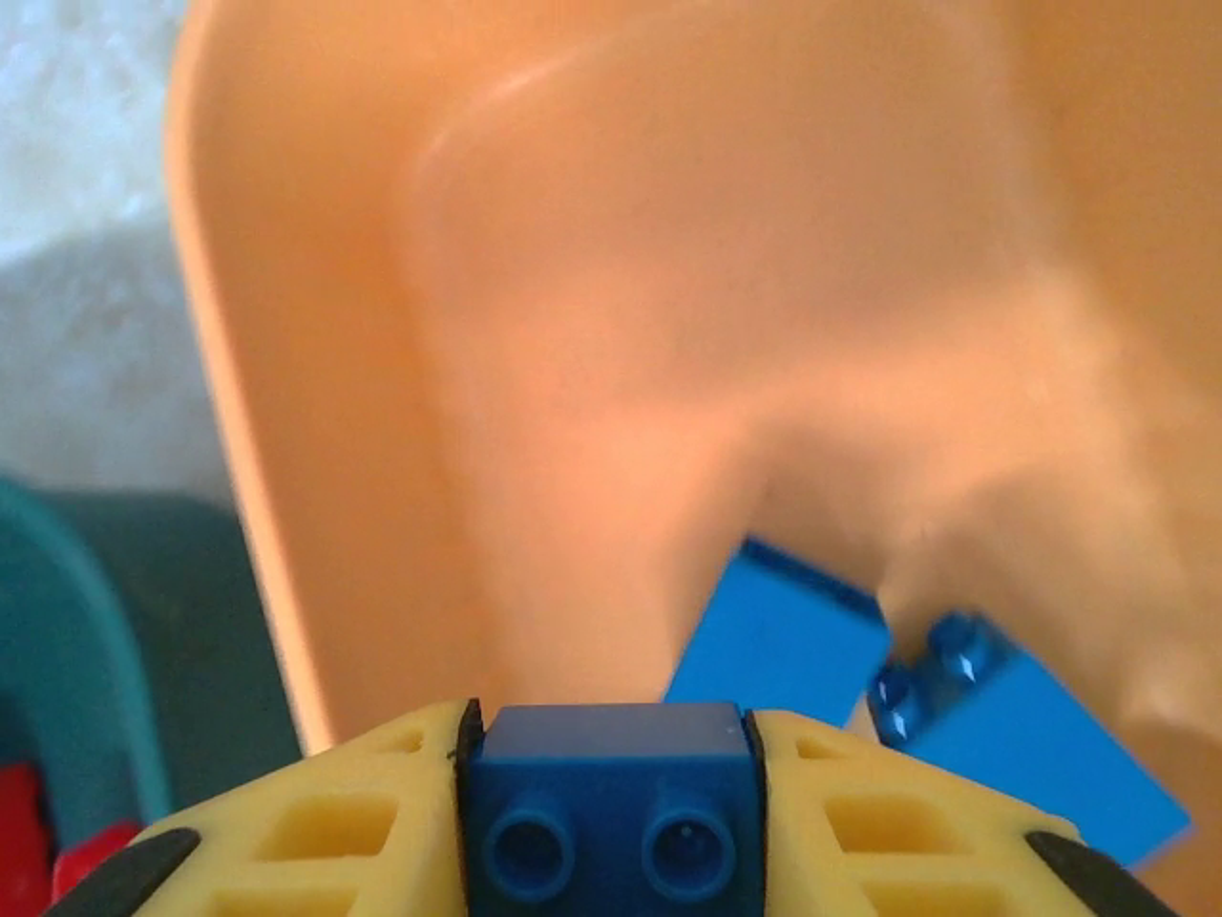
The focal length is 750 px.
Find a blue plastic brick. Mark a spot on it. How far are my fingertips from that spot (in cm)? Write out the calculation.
Where the fingertips would meet: pixel (616, 750), depth ≈ 9.3 cm
Blue plastic brick: pixel (617, 810), depth ≈ 7.0 cm
Forward = object depth − fingertip depth = 7.0 − 9.3 = -2.3 cm
Right of the fingertips ≈ 0.0 cm
Down from the fingertips ≈ -0.3 cm
Distance = √(forward² + right² + down²) = √((-2.3)² + 0.0² + (-0.3)²) = 2.3 cm
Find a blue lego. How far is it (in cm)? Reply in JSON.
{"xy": [978, 707], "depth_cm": 13.0}
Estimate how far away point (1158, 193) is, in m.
0.123
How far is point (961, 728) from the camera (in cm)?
13.1
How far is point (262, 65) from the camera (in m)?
0.133
